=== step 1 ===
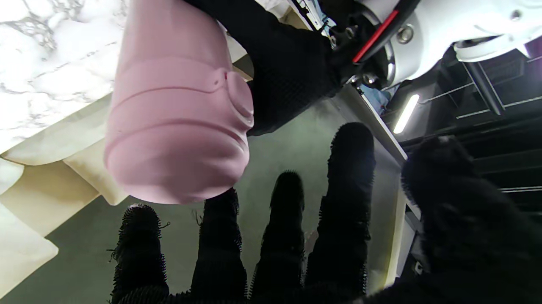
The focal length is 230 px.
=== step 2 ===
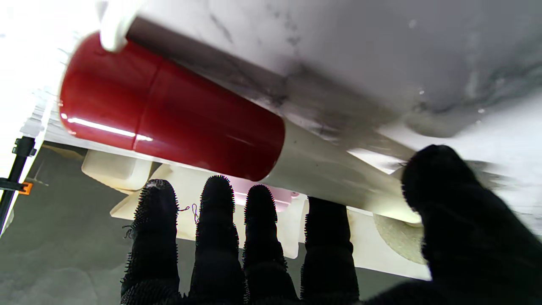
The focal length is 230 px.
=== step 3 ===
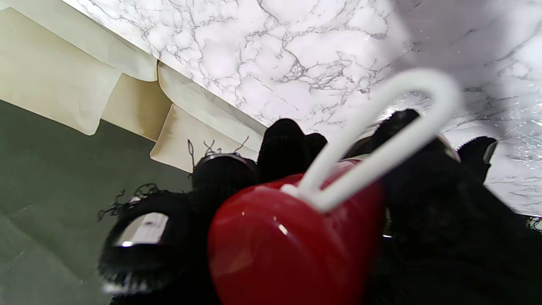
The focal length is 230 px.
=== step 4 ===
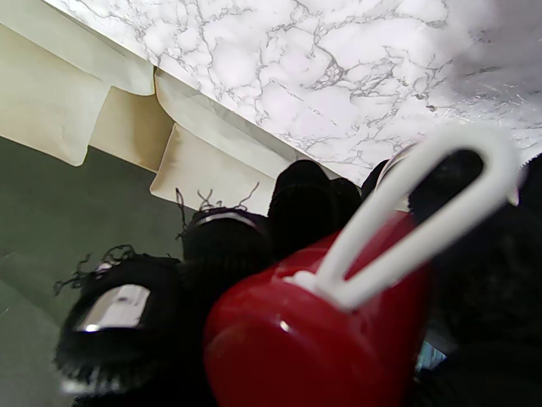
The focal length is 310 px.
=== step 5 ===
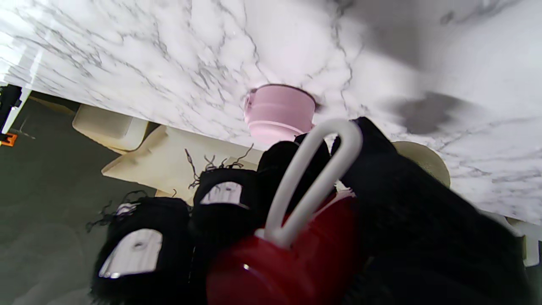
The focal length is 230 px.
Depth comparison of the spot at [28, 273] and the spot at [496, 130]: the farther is the spot at [28, 273].
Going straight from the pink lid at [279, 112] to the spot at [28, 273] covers 60.0 cm.
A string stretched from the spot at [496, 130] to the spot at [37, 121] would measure 73.6 cm.
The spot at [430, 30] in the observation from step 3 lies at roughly 20.9 cm from the camera.
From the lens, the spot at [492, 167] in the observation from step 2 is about 12.7 cm away.
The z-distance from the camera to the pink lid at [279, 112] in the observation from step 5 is 21.0 cm.
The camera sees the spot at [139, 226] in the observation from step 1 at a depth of 10.6 cm.
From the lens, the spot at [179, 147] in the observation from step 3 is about 60.3 cm away.
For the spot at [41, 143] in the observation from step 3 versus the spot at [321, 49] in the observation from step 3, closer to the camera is the spot at [321, 49] in the observation from step 3.
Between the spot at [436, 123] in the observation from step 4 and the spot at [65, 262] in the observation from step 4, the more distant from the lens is the spot at [65, 262] in the observation from step 4.
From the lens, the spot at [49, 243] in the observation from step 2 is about 47.3 cm away.
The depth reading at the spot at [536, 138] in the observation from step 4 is 34.0 cm.
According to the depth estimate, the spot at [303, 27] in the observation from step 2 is 5.5 cm from the camera.
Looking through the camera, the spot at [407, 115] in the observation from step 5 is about 21.8 cm away.
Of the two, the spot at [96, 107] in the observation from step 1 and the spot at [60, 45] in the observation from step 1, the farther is the spot at [96, 107] in the observation from step 1.
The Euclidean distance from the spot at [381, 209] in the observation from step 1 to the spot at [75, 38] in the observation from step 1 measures 116.5 cm.
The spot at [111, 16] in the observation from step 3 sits 33.4 cm from the camera.
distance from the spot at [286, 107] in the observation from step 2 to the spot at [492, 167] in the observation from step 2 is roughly 12.4 cm
